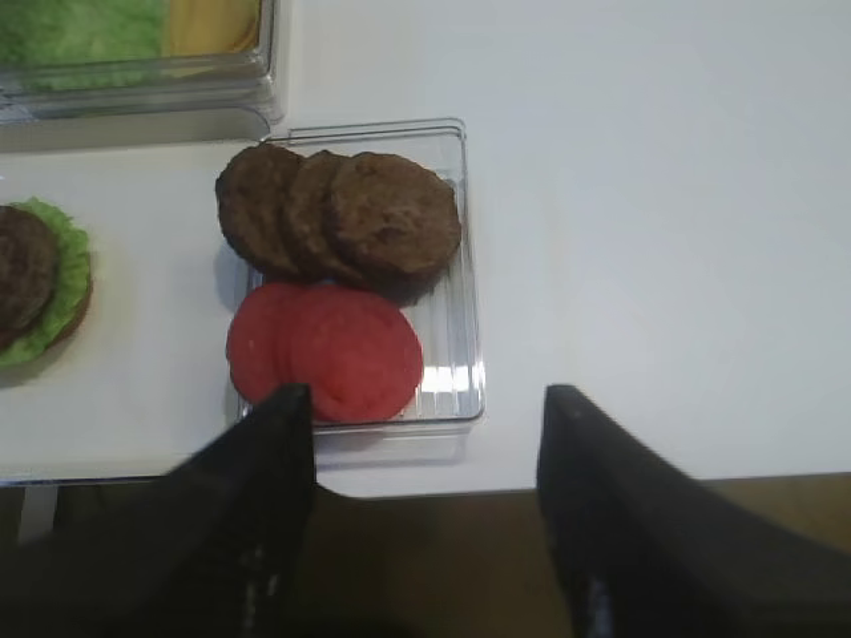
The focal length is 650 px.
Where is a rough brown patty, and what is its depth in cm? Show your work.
Position in the image: (391, 218)
Opposite edges: (332, 189), (455, 250)
Size in the image = sqrt((455 - 332)^2 + (250 - 189)^2) = 137 px
Physical size: about 8.5 cm
Distance = focal length * physical size / size in the image = 650 * 8.5 / 137 = 40.3 cm
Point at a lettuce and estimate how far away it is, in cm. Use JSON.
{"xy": [75, 266], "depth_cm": 40.9}
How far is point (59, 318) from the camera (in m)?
0.399
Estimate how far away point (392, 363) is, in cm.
38.0
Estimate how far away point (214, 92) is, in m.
0.437
